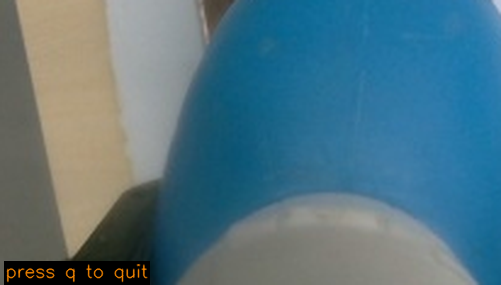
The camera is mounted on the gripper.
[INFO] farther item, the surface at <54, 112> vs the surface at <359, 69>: surface at <54, 112>
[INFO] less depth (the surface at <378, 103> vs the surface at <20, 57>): surface at <378, 103>
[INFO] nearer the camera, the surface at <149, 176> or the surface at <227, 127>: surface at <227, 127>
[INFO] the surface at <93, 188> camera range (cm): 47.3
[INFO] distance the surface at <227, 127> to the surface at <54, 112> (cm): 42.9
